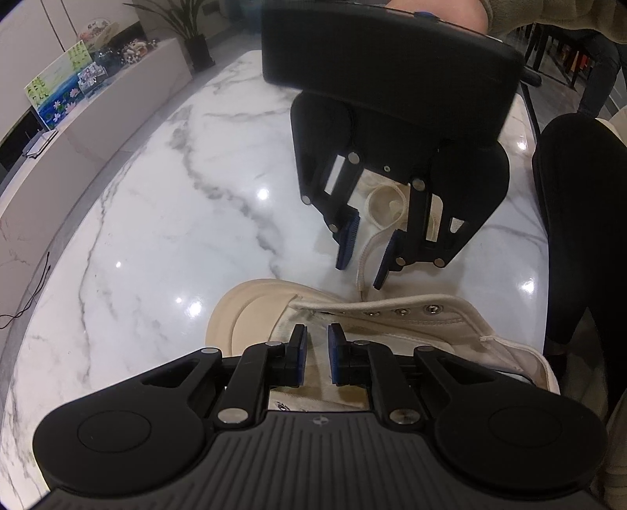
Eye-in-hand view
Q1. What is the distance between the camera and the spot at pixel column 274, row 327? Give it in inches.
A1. 6.8 in

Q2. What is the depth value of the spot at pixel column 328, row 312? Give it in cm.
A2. 17.4 cm

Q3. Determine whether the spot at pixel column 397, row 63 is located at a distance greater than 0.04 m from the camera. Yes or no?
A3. yes

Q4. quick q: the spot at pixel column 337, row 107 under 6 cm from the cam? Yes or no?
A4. no

